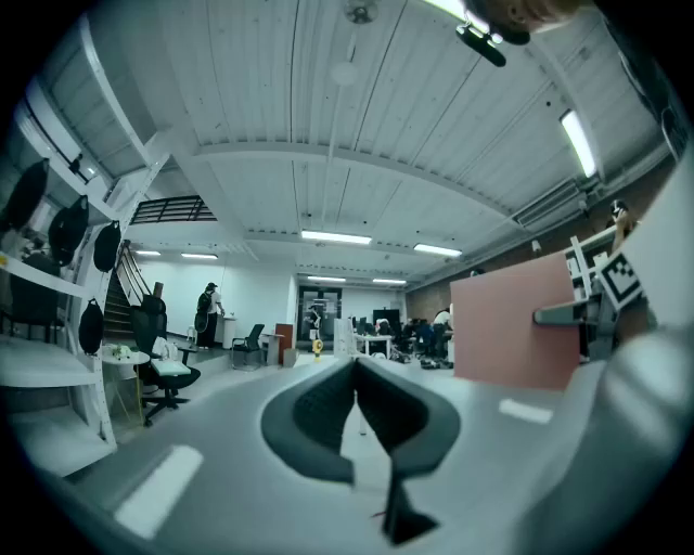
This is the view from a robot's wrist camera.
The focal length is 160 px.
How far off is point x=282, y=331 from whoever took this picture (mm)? It's 3953mm away.
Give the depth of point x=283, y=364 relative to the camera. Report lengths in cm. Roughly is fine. Somewhere near 360cm.
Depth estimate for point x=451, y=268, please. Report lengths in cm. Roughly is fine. 466cm or so.
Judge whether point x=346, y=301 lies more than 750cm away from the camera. no
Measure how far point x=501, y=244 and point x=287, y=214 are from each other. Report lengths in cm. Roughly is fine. I'd say 516cm.
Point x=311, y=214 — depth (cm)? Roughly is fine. Point x=311, y=214 sits about 278cm away.
